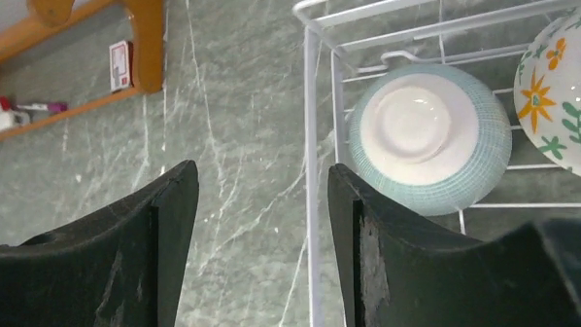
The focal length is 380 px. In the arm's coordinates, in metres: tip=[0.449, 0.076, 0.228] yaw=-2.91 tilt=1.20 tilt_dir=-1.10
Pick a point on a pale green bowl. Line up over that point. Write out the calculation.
Pale green bowl: pixel (430, 136)
Going straight down, the gripper lands at: (405, 196)
Gap right in the picture ≈ 0.042 m
Gap up in the picture ≈ 0.028 m
Picture right, in the arm's axes = (cos(yaw), sin(yaw)) = (cos(-2.91), sin(-2.91)) = (-0.973, -0.230)
Picture up, in the arm's axes = (-sin(yaw), cos(yaw)) = (0.230, -0.973)
Move = gap right × picture right + gap up × picture up = 0.042 × (-0.973, -0.230) + 0.028 × (0.230, -0.973) = (-0.034, -0.037) m
Goal = tip + move = (0.449, 0.076) + (-0.034, -0.037) = (0.415, 0.039) m
Length of the move = √((-0.034)² + (-0.037)²) = 0.050 m
Already lined up (within 0.02 m)? 0.050 ≥ 0.02, so no
